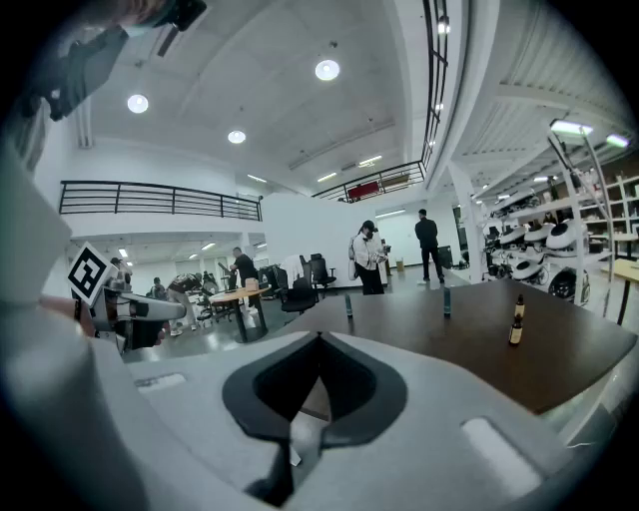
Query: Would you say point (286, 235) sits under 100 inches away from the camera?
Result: No
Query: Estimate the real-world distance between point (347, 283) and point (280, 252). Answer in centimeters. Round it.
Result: The distance from point (347, 283) to point (280, 252) is 243 centimeters.
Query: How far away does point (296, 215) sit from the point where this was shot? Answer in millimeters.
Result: The distance from the camera to point (296, 215) is 4515 millimeters.
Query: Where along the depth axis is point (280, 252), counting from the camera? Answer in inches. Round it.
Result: Point (280, 252) is at a depth of 192 inches.
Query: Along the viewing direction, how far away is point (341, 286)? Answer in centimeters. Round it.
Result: Point (341, 286) sits 411 centimeters from the camera.
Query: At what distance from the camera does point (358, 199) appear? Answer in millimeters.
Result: From where the picture was taken, point (358, 199) is about 5370 millimeters away.
